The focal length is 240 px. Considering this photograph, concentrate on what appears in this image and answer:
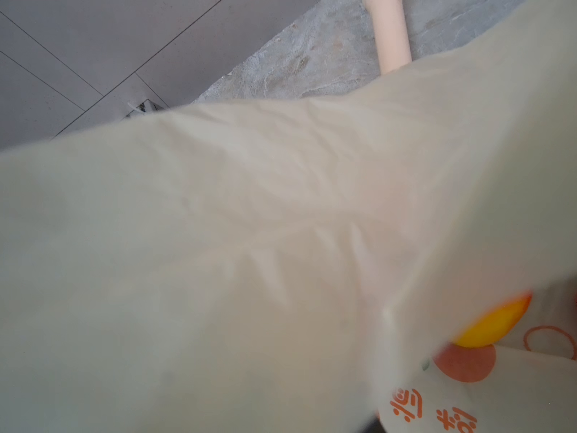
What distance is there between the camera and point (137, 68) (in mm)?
395

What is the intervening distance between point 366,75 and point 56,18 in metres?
0.385

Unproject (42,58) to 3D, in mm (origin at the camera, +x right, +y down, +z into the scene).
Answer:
(-321, -193, 343)

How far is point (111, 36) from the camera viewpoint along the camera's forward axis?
13.99 inches

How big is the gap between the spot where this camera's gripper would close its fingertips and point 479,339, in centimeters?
15.8

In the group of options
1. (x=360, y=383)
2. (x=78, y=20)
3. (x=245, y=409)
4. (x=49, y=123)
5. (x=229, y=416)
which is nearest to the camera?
(x=245, y=409)

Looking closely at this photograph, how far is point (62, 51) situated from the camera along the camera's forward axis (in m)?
0.347

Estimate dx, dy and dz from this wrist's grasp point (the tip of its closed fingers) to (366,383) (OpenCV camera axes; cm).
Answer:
(4.9, 5.3, 6.8)

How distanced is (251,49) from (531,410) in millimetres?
547

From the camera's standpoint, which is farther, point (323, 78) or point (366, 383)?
point (323, 78)

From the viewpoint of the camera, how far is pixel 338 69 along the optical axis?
0.321 metres

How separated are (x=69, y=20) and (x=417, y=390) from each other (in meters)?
0.538

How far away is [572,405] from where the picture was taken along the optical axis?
159mm

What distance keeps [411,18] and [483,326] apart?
335 mm

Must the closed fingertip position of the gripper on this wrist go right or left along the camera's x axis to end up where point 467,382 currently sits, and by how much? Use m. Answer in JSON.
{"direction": "right", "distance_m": 0.136}

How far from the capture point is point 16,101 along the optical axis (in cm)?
36.3

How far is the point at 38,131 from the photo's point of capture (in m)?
0.400

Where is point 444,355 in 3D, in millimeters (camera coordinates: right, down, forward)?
(128, 106, 188)

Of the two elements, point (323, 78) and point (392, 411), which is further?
point (323, 78)

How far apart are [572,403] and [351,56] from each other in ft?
1.236

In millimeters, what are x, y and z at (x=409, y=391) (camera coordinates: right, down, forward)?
(97, 131, 184)

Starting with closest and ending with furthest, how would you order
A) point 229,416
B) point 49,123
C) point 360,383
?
1. point 229,416
2. point 360,383
3. point 49,123

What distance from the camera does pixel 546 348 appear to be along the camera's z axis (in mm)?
173

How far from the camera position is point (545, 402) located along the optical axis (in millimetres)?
164

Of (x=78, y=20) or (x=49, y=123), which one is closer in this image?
(x=78, y=20)

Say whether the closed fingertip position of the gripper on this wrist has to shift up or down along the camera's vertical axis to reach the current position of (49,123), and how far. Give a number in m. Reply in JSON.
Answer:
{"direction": "up", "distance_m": 0.189}

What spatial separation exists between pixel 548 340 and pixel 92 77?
60.0 cm
